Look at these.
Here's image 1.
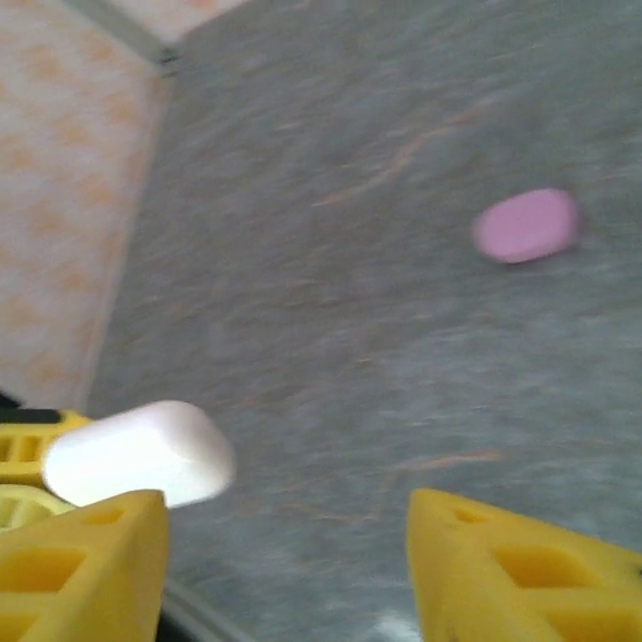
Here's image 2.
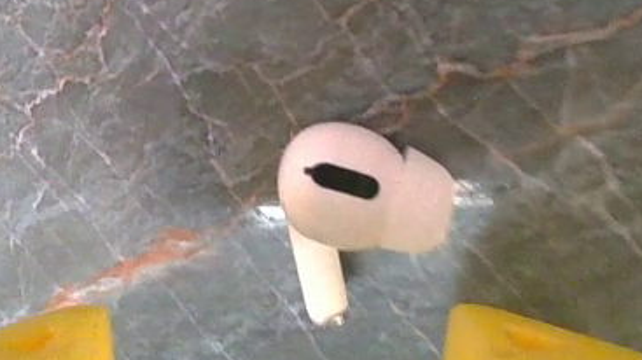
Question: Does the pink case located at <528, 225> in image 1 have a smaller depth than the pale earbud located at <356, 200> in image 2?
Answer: Nope.

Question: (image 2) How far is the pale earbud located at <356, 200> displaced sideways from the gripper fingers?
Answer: Right 0.9cm.

